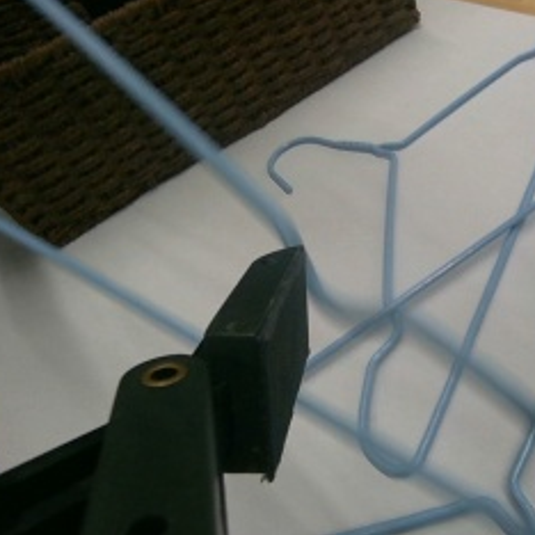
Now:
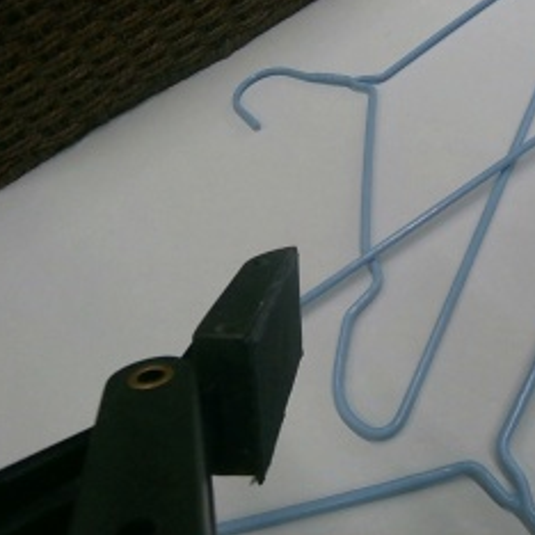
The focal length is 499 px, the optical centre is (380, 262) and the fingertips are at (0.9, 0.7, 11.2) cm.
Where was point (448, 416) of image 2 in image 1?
[463, 455]
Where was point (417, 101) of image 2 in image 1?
[434, 166]
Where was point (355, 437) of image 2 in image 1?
[378, 475]
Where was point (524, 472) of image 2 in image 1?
[533, 506]
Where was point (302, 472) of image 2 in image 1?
[332, 506]
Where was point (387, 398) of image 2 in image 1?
[408, 437]
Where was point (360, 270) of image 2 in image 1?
[382, 321]
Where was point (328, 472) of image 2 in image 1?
[355, 507]
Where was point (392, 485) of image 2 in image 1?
[412, 519]
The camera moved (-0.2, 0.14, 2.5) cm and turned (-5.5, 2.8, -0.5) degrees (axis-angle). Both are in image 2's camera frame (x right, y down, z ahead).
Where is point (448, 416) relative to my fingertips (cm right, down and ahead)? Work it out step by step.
In image 1: (463, 455)
Lens distortion: small
With the camera's turn undone = (463, 455) rotated by (5.5, -2.8, 0.5) degrees = (434, 401)
Shift in y = 401 - 416 = -15 px
Pixels from centre = 401 - 262 = 139 px
Depth = (focal length × move down - pixels from centre × move ahead) / shift = (499 × 0.14 - 139 × 2.5) / (-15) = (69.86 - 347.5) / (-15) = -277.64 / (-15) = 18.5 cm
Right of the camera = (x - centre x) × depth / focal length = (448 - 380) × 18.5 / 499 = 2.5 cm
Down from the camera = (y - centre y) × depth / focal length = (416 - 262) × 18.5 / 499 = 5.7 cm
From the fingertips = (right, down, depth) - fingertips = (2.5, 5.7, 18.5) - (0.9, 0.7, 11.2) = (1.6, 5.0, 7.3) cm
Would the fingertips close on that exact spot? no
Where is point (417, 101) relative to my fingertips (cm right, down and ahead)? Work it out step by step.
In image 1: (434, 166)
Lens distortion: small
With the camera's turn undone = (434, 166) rotated by (5.5, -2.8, 0.5) degrees = (411, 116)
Shift in y = 116 - 101 = 15 px
Pixels from centre = 116 - 262 = -146 px
Depth = (focal length × move down - pixels from centre × move ahead) / shift = (499 × 0.14 - (-146) × 2.5) / 15 = (69.86 - (-365)) / 15 = 434.86 / 15 = 29.0 cm
Right of the camera = (x - centre x) × depth / focal length = (417 - 380) × 29.0 / 499 = 2.2 cm
Down from the camera = (y - centre y) × depth / focal length = (101 - 262) × 29.0 / 499 = -9.4 cm
From the fingertips = (right, down, depth) - fingertips = (2.2, -9.4, 29.0) - (0.9, 0.7, 11.2) = (1.3, -10.1, 17.8) cm
Would the fingertips close on that exact spot? no
